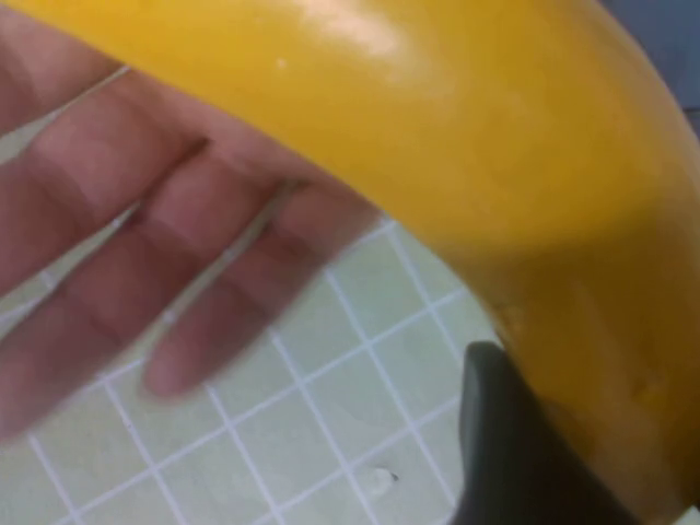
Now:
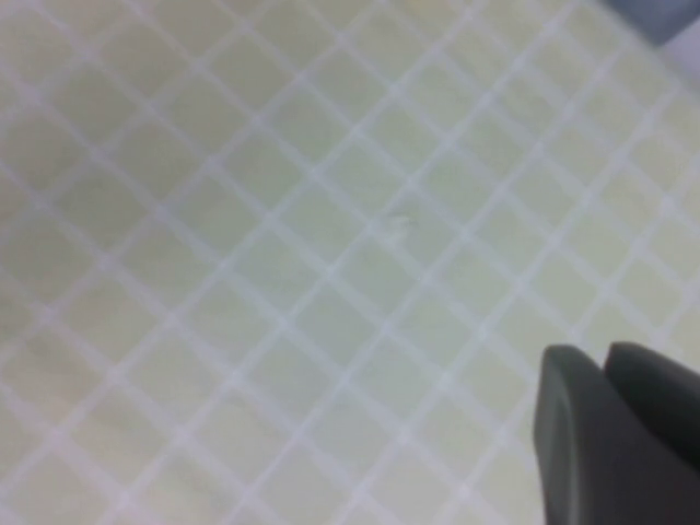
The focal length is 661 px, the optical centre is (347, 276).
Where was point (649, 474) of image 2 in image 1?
on the gripper
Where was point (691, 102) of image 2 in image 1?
out of view
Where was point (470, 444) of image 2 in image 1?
out of view
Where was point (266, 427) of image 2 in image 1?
out of view
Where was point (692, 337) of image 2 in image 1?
out of view
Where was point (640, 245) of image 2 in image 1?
out of view
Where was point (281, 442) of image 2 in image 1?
out of view
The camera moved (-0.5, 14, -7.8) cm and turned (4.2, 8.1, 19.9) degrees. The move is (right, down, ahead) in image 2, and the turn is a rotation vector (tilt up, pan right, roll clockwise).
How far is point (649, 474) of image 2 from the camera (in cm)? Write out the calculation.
In image 1: it moves with the camera, so can't triangulate
Estimated depth ≈ 7.7 cm
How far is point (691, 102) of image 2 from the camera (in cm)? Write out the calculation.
In image 1: out of view, so can't triangulate
Estimated depth ≈ 50.1 cm
